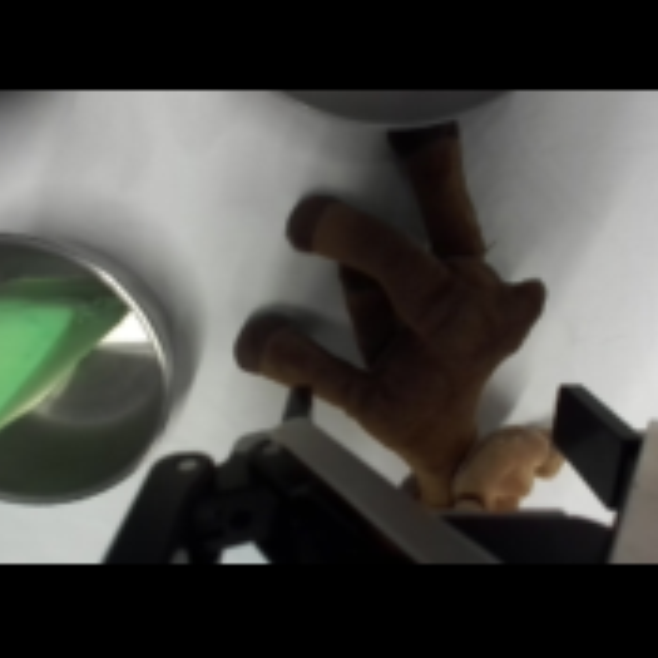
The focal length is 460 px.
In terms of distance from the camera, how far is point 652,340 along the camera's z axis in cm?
27.2

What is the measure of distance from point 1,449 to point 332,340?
187mm

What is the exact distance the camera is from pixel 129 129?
0.748 feet

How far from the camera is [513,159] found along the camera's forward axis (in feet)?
0.78

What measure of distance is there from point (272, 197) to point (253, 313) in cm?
6.5

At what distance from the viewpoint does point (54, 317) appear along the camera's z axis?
0.577ft

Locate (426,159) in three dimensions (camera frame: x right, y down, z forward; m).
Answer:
(0.046, -0.080, 0.214)

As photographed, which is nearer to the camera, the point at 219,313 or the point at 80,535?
the point at 219,313

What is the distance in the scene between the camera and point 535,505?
1.011 feet

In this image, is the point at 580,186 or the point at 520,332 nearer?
the point at 520,332

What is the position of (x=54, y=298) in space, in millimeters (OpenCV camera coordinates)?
(-110, -12, 186)

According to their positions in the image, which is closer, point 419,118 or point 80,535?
point 419,118

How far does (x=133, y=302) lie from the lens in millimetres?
206

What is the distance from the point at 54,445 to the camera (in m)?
0.26

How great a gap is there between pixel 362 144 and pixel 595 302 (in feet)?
0.54

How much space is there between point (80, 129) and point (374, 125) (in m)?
0.15

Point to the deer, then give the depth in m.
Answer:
(415, 325), 0.200 m

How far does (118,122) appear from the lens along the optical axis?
0.744 ft
